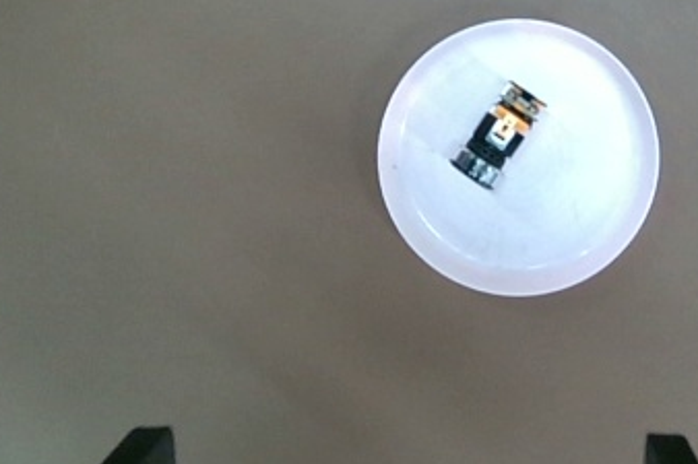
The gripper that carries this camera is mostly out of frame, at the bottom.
Ignoring sideways offset, the white plate @ (568, 205) is ahead of the fingertips along the approach axis by 37.9 centimetres.
Laterally, the white plate @ (568, 205) lies away from the gripper tips by 8.1 centimetres to the right.
